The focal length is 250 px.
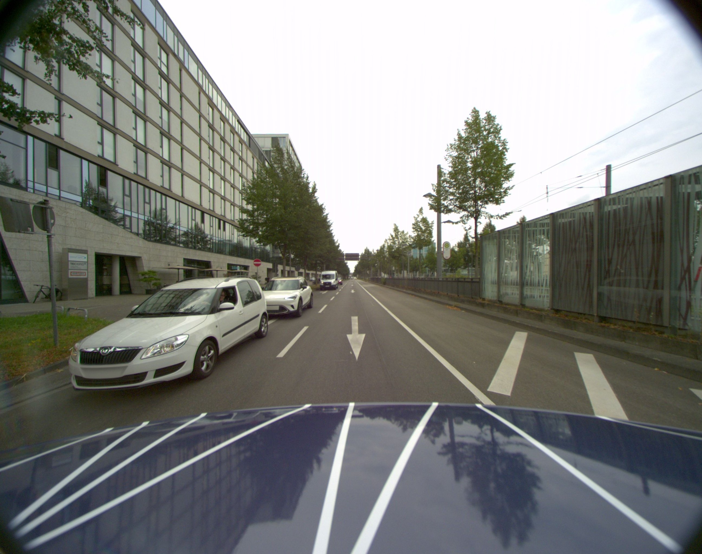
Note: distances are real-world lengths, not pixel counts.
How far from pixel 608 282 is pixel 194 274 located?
3456 cm

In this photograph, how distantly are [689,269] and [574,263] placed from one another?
6.45ft

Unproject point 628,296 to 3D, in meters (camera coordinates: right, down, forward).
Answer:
(5.41, 0.32, 4.83)

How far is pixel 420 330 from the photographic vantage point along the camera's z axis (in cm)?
737

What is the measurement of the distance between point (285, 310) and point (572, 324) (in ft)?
27.4

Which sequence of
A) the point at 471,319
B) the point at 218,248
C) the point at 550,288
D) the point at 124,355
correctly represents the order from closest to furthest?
the point at 124,355, the point at 550,288, the point at 471,319, the point at 218,248

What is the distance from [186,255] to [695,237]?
1355 inches

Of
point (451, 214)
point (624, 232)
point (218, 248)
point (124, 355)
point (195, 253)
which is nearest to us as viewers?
point (124, 355)

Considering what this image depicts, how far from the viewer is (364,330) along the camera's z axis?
24.6 ft

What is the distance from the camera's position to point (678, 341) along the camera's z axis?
13.4 ft

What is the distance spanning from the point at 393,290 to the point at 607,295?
21.3 metres

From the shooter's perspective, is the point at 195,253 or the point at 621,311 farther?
the point at 195,253

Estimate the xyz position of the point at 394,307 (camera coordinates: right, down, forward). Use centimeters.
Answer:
(217, 144, 1280)

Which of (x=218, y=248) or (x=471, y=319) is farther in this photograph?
(x=218, y=248)

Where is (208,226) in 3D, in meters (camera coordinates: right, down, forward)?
(-20.13, -7.41, 34.61)

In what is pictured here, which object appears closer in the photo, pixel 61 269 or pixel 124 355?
pixel 124 355

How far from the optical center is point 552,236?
6.49 meters

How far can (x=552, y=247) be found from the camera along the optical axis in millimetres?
6449

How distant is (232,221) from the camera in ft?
127

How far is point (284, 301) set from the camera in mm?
9128

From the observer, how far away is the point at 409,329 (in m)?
7.54

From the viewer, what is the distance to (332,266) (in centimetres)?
7132

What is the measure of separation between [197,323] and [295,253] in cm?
2567
